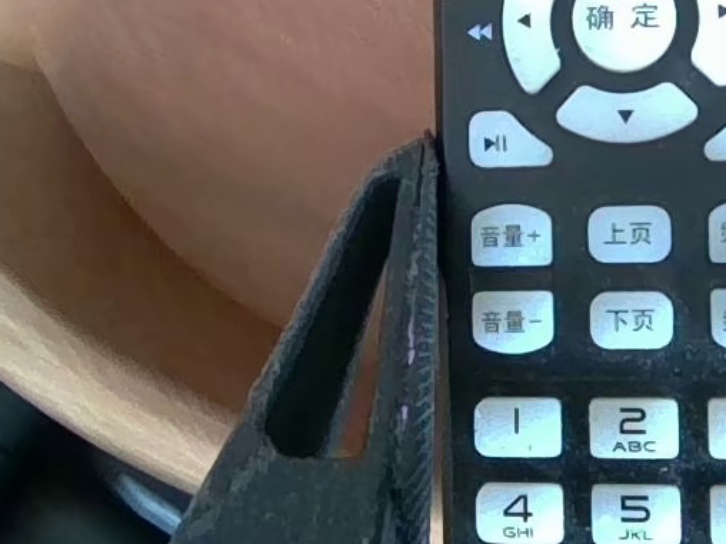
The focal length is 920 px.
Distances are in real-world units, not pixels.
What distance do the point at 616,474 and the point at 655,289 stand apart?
2.2 centimetres

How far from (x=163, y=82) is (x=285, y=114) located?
0.04m

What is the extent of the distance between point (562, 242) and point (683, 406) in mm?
24

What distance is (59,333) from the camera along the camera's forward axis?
236 mm

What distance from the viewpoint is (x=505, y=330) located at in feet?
0.36

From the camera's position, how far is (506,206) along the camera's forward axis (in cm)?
11.0

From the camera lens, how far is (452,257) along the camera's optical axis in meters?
0.11

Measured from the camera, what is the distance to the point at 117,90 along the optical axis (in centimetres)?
33.6

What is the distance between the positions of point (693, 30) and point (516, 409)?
5.0cm

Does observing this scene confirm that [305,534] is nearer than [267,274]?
Yes

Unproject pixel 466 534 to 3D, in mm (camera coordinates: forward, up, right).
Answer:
(112, -31, 13)

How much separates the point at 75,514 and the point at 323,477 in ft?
2.00

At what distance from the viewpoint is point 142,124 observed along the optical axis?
336 millimetres

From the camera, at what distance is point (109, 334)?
0.806 feet

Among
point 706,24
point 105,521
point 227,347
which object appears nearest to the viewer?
point 706,24

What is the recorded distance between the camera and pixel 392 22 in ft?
1.04

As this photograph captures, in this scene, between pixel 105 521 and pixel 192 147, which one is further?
pixel 105 521

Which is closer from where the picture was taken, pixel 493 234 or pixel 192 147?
pixel 493 234

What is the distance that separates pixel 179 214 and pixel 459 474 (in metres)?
0.24

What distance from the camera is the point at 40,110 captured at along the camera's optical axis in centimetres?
32.1

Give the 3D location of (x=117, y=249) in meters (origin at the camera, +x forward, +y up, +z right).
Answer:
(0.304, 0.008, -0.074)

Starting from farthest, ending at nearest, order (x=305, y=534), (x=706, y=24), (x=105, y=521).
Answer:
(x=105, y=521), (x=706, y=24), (x=305, y=534)

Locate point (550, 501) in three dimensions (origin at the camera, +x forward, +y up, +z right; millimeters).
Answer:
(109, -27, 22)
